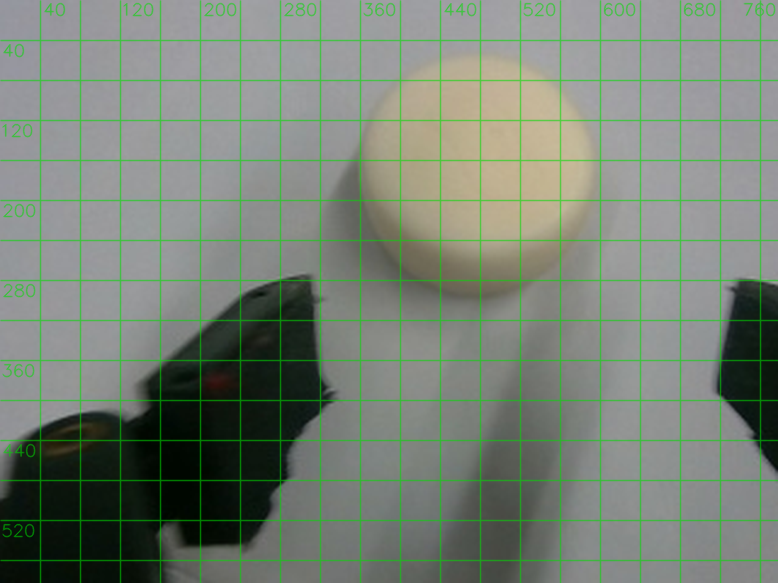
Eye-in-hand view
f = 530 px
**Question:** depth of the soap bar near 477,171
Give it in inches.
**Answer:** about 5.3 in

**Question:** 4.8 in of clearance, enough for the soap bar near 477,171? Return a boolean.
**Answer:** true

